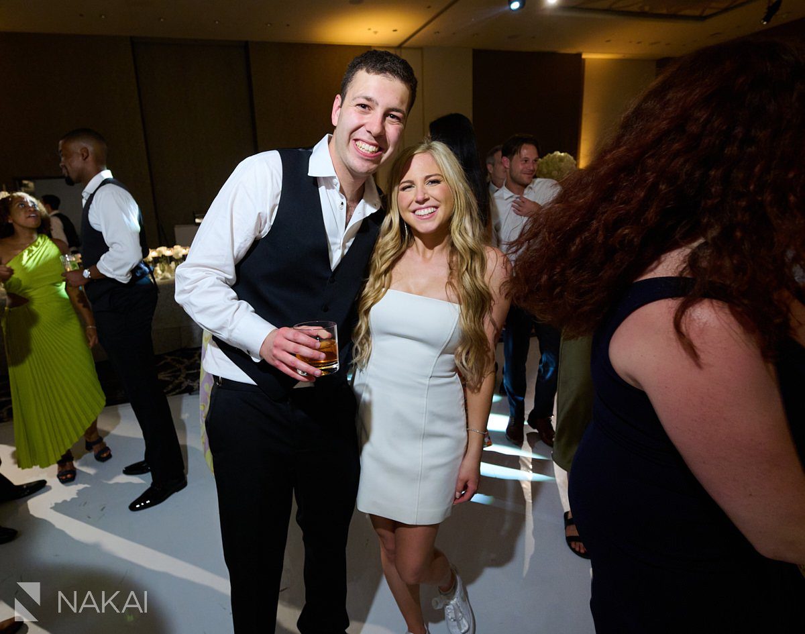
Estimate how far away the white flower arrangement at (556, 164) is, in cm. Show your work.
Edges: (537, 166), (576, 166)
True size ≈ 33.3 cm
Size in pixels = 576 - 537 = 39 px
Focal length ≈ 460 px
Depth = focal length * true size / size in pixels = 460 * 33.3 / 39 = 392.8 cm
